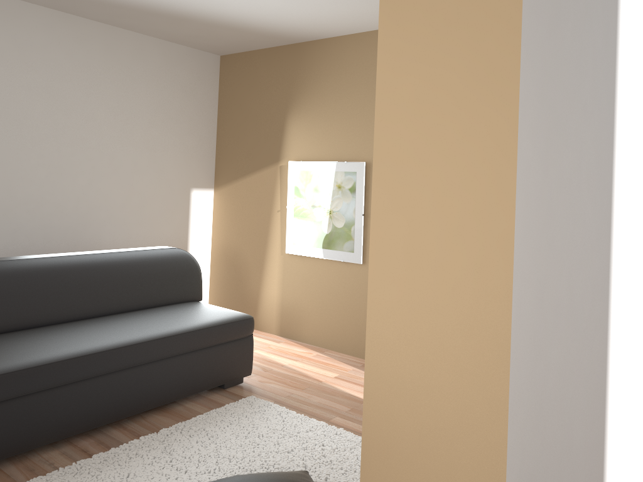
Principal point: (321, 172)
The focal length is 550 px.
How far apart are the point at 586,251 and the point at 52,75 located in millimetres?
4165

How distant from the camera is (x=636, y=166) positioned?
163 centimetres

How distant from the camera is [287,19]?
4.27 m

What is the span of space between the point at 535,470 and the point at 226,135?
4.81 metres

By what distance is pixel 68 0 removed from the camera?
13.2 feet

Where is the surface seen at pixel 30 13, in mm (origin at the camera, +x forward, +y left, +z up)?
(4123, 2171, 1188)

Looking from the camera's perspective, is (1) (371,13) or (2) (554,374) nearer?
(2) (554,374)

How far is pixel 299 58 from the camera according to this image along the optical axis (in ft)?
16.2

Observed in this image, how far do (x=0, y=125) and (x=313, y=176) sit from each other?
2388 mm

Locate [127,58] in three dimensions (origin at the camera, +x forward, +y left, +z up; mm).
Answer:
(4760, 1674, 983)

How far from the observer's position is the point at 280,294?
4943 millimetres

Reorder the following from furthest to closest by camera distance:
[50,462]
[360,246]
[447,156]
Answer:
[360,246] > [50,462] > [447,156]

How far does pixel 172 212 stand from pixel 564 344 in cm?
452

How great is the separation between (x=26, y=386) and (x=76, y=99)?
8.24ft

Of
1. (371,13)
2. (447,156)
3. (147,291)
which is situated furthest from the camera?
(371,13)

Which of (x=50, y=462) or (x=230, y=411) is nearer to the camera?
(x=50, y=462)

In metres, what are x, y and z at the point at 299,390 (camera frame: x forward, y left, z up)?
(3.66, 0.15, -1.44)

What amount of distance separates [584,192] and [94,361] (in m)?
2.55

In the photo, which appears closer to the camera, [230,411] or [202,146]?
[230,411]

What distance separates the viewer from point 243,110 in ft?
17.5

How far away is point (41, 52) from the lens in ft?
13.7

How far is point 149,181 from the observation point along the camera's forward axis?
4955 millimetres

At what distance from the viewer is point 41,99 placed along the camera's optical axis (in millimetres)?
4198
